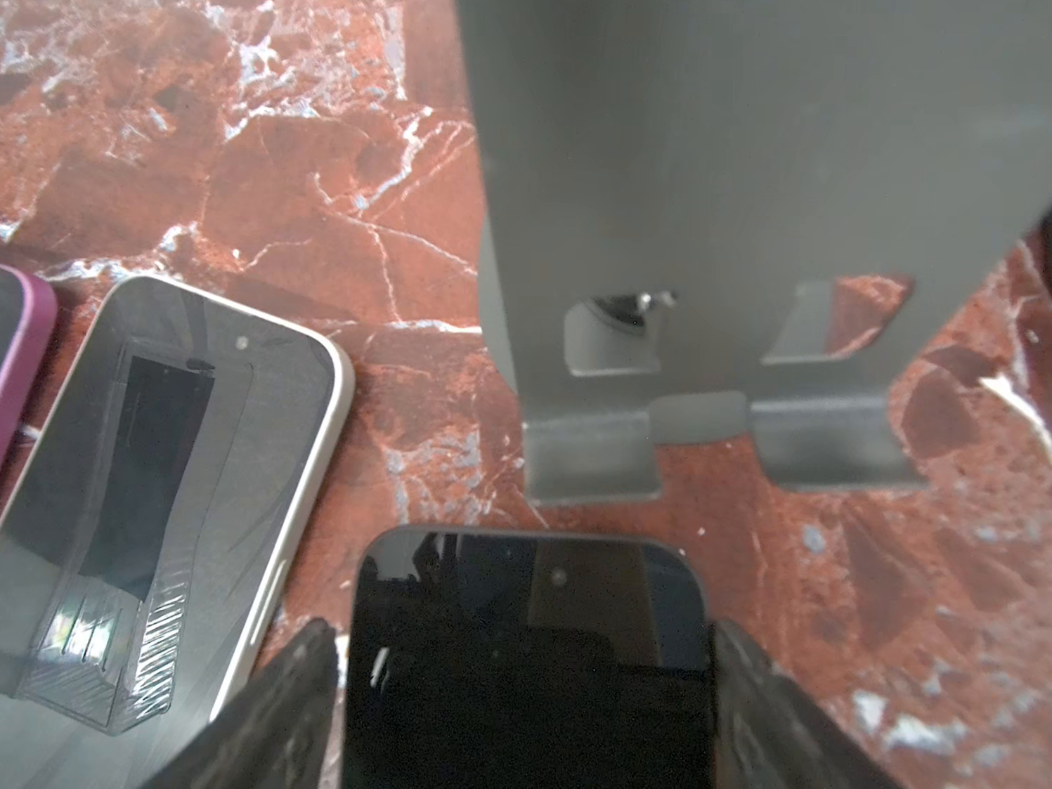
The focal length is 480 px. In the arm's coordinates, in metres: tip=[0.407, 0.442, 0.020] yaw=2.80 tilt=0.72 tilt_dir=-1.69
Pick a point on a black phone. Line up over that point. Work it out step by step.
Black phone: pixel (528, 675)
Spot straight below the gripper: (507, 642)
Offset right in the picture ≈ 0.004 m
Offset up in the picture ≈ -0.006 m
Picture right, in the arm's axes = (cos(yaw), sin(yaw)) = (cos(2.80), sin(2.80)) = (-0.942, 0.335)
Picture up, in the arm's axes = (-sin(yaw), cos(yaw)) = (-0.335, -0.942)
Move = offset right × picture right + offset up × picture up = 0.004 × (-0.942, 0.335) + (-0.006) × (-0.335, -0.942) = (-0.002, 0.007) m
Goal = tip + move = (0.407, 0.442) + (-0.002, 0.007) = (0.405, 0.449) m
Length of the move = √((-0.002)² + 0.007²) = 0.007 m
Already lined up (within 0.02 m)? 0.007 < 0.02, so yes
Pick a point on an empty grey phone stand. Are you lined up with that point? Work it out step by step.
Empty grey phone stand: pixel (731, 201)
Spot straight below the gripper: (507, 642)
Offset right in the picture ≈ 0.034 m
Offset up in the picture ≈ 0.053 m
Picture right, in the arm's axes = (cos(yaw), sin(yaw)) = (cos(2.80), sin(2.80)) = (-0.942, 0.335)
Picture up, in the arm's axes = (-sin(yaw), cos(yaw)) = (-0.335, -0.942)
Move = offset right × picture right + offset up × picture up = 0.034 × (-0.942, 0.335) + 0.053 × (-0.335, -0.942) = (-0.050, -0.039) m
Goal = tip + move = (0.407, 0.442) + (-0.050, -0.039) = (0.357, 0.403) m
Length of the move = √((-0.050)² + (-0.039)²) = 0.063 m
Lined up (within 0.02 m)? 0.063 ≥ 0.02, so no
